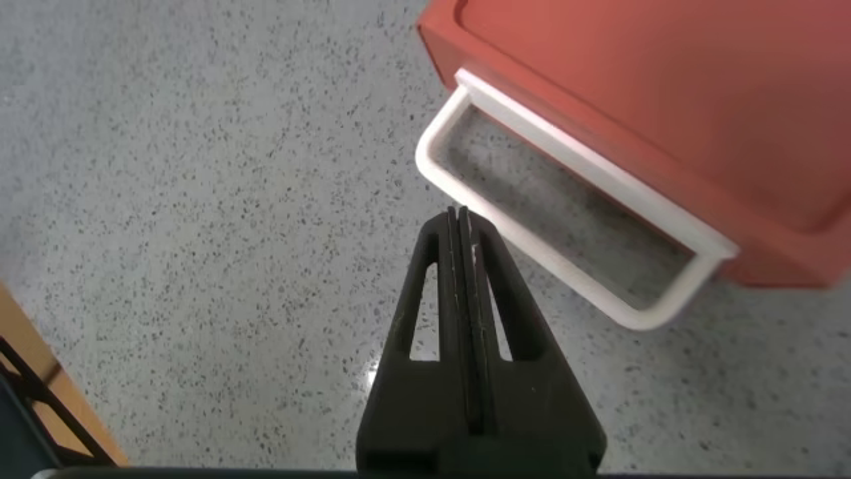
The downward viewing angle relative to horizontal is 74°.
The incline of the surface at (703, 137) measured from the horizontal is 9°.
